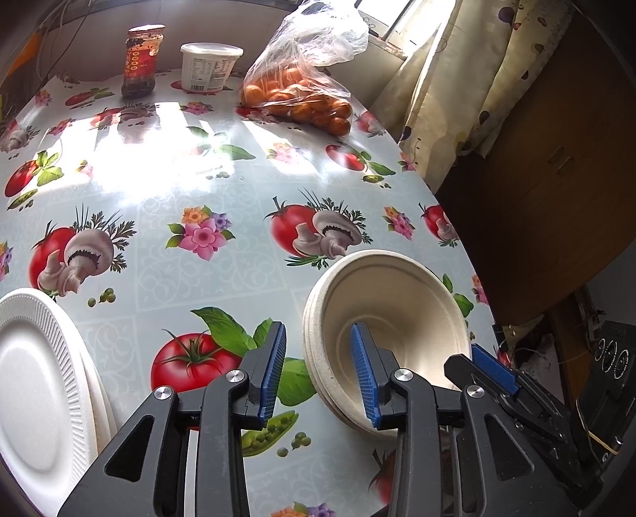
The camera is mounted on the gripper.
The z-distance from the camera to the spot at <323, 72> is 49 centimeters.
Depth-wise, of the spot at <509, 187> and the spot at <301, 411>, the nearer is the spot at <301, 411>.
In terms of distance to the camera, between the spot at <407, 224> and the spot at <497, 379> the larger belongs to the spot at <407, 224>.
In camera coordinates, the spot at <282, 438> has a depth of 13 centimeters.
The Euclidean distance from the spot at <497, 379> to the spot at <301, 411> measures 15 centimeters.
